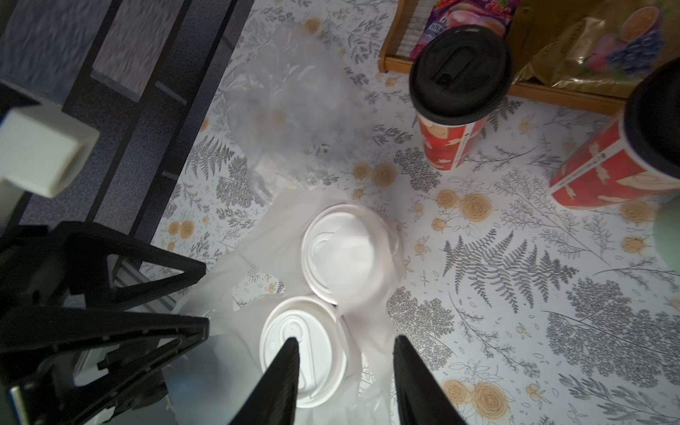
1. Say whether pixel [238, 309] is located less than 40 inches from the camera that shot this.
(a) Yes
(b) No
a
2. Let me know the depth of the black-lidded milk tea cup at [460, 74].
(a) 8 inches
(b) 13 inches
a
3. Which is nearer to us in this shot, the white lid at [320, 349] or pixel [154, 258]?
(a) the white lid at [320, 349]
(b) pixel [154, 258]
b
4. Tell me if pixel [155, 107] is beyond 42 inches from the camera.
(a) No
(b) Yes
a
